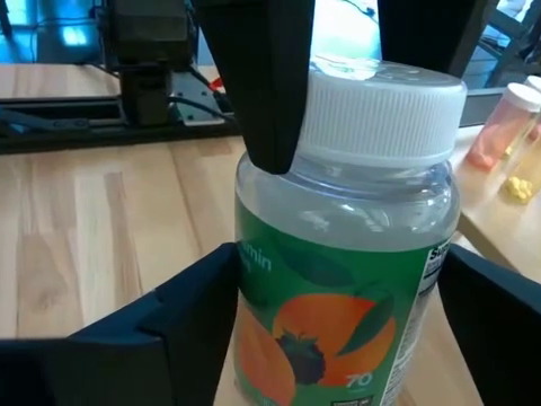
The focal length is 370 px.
Prompt: What is the bottle at (x=346, y=221)'s position relative to the fingertips, in the tool frame? Answer in a sentence.
Response: The three-part move needed to put the fingertips on the bottle at (x=346, y=221) is 0.4 cm to the left, 2.5 cm up and 2.6 cm back.

Prompt: left/right distance from the fingertips to the green label
Answer in a sentence.
Response: The left-right offset of the green label with respect to the end effector is 0.6 cm to the left.

Prompt: Could you estimate how far the white cap at (x=384, y=106) is from the fingertips of the gripper? Answer in a sentence.
Response: The distance separating the white cap at (x=384, y=106) from the fingertips is 5.4 cm.

